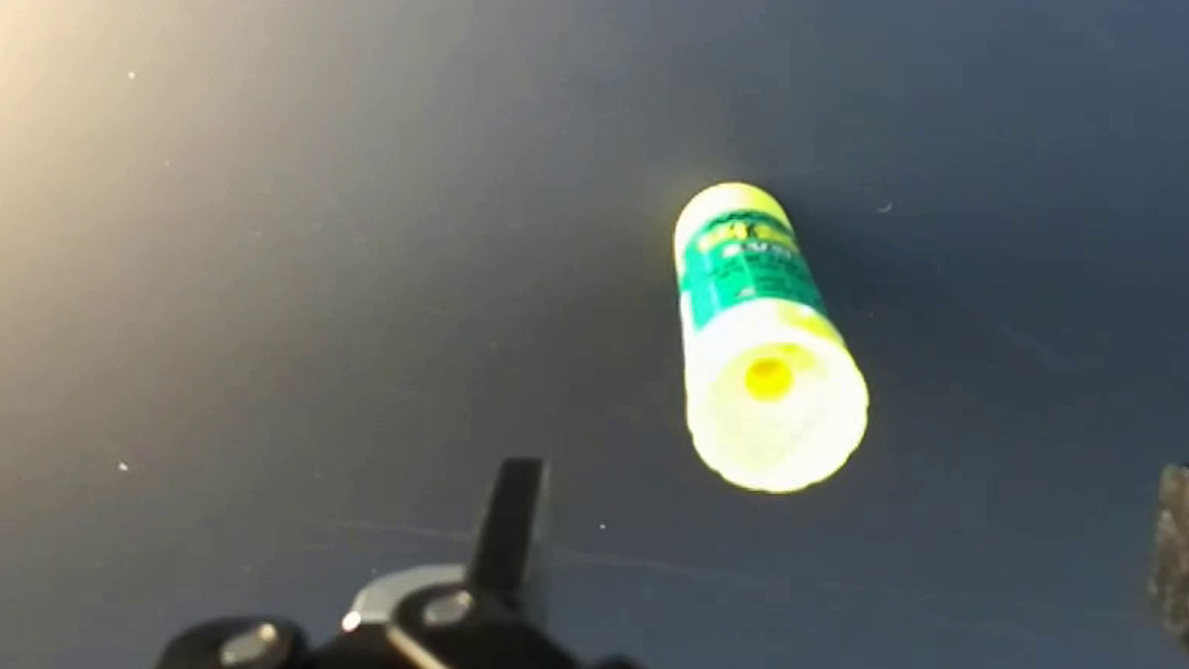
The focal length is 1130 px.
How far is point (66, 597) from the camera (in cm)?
34.7
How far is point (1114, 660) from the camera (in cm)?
35.6
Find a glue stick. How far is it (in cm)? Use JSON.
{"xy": [775, 390], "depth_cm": 20.5}
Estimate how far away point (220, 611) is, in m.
0.349
